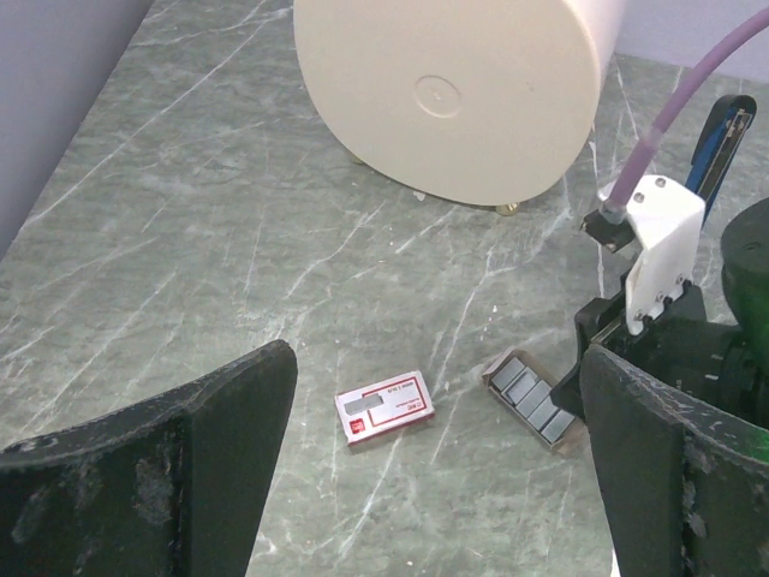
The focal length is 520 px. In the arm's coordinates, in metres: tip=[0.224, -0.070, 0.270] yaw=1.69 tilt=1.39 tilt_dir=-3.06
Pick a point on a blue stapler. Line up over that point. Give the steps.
Blue stapler: at (716, 144)
Going straight down, the gripper lands at: (388, 487)
Gap right in the image ≈ 0.246 m
Gap up in the image ≈ 0.259 m
Image right, in the arm's axes = (cos(yaw), sin(yaw)) = (cos(1.69), sin(1.69)) = (-0.119, 0.993)
Image up, in the arm's axes = (-sin(yaw), cos(yaw)) = (-0.993, -0.119)
Move = gap right × image right + gap up × image up = 0.246 × (-0.119, 0.993) + 0.259 × (-0.993, -0.119) = (-0.286, 0.213) m
Target = tip + move = (0.224, -0.070) + (-0.286, 0.213) = (-0.062, 0.143) m
Distance to move = √((-0.286)² + 0.213²) = 0.357 m
Lined up before the move (within 0.02 m)? 0.357 ≥ 0.02, so no
